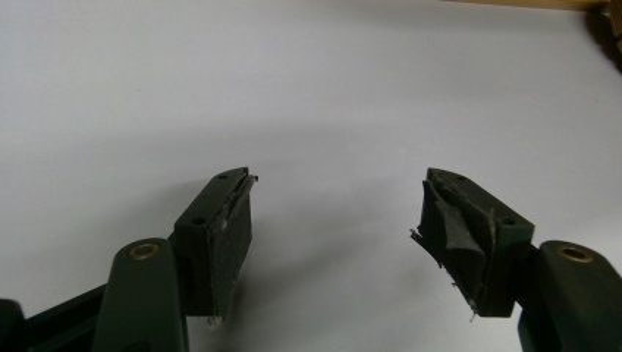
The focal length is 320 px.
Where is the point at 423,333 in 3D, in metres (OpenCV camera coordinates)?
(0.043, 0.060, 0.119)

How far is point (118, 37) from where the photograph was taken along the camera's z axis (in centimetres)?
13.5

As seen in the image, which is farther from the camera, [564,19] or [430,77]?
[564,19]

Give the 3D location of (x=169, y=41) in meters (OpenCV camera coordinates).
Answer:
(-0.063, -0.060, 0.142)

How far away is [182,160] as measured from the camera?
120 millimetres

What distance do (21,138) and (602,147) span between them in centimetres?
31.3

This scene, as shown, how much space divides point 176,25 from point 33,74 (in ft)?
0.20

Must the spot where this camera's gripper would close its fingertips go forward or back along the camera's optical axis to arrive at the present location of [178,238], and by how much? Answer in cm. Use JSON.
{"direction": "back", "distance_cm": 4.7}

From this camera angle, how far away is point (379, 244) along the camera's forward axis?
130 mm

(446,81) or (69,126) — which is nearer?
(69,126)

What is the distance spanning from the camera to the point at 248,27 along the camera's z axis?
0.525ft

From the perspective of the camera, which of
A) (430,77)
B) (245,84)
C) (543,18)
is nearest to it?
(245,84)

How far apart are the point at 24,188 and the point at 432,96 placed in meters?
0.19

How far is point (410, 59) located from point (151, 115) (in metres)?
0.14

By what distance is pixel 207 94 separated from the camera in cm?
13.6

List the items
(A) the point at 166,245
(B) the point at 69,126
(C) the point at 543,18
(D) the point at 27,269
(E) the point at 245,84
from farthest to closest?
(C) the point at 543,18 → (E) the point at 245,84 → (B) the point at 69,126 → (D) the point at 27,269 → (A) the point at 166,245

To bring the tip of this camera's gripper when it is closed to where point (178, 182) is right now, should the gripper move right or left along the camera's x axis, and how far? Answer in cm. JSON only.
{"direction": "left", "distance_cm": 5.9}

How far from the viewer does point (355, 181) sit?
0.459ft

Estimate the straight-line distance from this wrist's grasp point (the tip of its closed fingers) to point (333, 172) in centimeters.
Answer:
2.7

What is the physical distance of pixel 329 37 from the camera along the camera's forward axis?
0.17m

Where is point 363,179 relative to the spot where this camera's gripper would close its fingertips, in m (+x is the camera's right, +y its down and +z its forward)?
(0.013, -0.005, 0.029)

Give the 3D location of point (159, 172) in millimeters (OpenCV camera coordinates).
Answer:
(-55, -1, 116)

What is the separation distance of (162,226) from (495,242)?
99mm

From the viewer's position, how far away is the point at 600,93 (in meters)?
0.24

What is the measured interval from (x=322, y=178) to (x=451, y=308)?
0.07 meters

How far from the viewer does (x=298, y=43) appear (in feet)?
0.55

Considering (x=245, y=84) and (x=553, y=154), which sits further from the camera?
(x=553, y=154)
